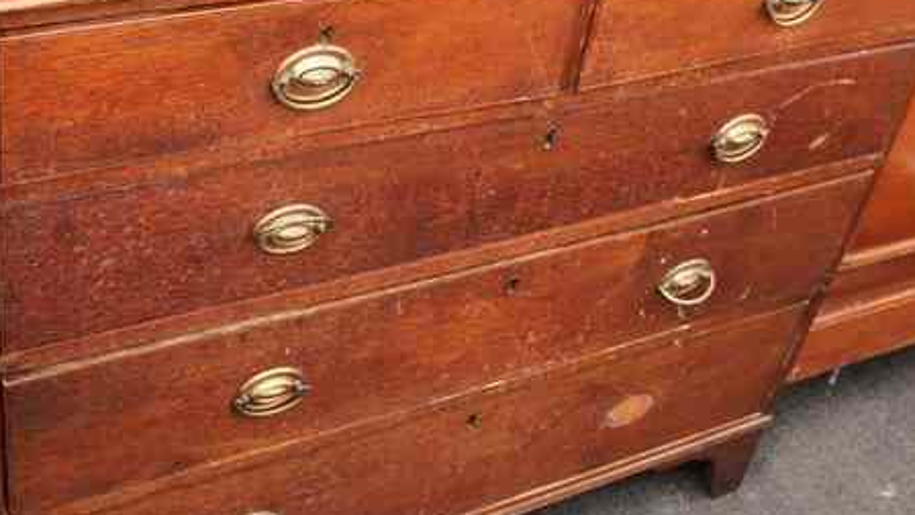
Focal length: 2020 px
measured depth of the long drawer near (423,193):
205 centimeters
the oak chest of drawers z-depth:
203 centimeters
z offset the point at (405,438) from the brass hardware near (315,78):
40 centimeters
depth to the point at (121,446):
204 centimeters
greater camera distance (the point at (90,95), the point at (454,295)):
The point at (454,295)
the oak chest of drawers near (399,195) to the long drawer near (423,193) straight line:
3 centimeters
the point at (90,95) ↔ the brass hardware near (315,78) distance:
22 centimeters
